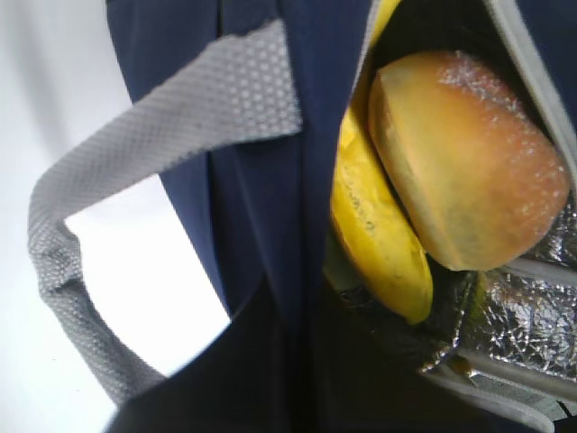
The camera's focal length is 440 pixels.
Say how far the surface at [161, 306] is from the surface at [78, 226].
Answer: They're about 80 mm apart.
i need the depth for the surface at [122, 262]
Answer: That's 310 mm.
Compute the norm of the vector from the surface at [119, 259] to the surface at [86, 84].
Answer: 118 mm
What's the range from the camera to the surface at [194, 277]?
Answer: Its depth is about 323 mm.
